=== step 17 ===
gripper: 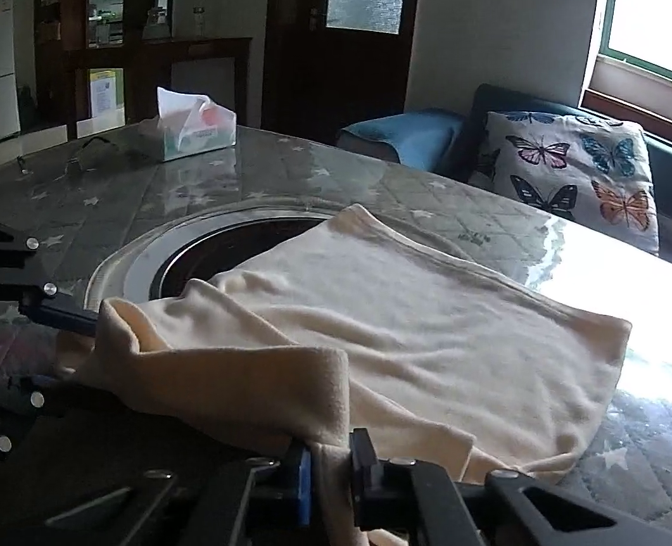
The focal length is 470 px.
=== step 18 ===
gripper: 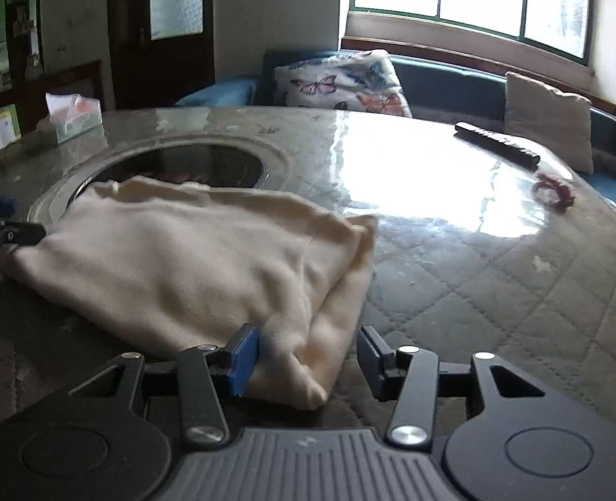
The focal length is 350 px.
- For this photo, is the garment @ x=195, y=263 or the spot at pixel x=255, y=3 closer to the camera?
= garment @ x=195, y=263
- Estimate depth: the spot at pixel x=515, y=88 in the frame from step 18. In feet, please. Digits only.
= 4.8
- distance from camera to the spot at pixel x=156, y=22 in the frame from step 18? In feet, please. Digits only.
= 6.7
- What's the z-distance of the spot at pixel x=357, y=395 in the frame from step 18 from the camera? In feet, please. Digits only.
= 0.5
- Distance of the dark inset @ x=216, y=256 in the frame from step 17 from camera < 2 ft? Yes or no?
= yes
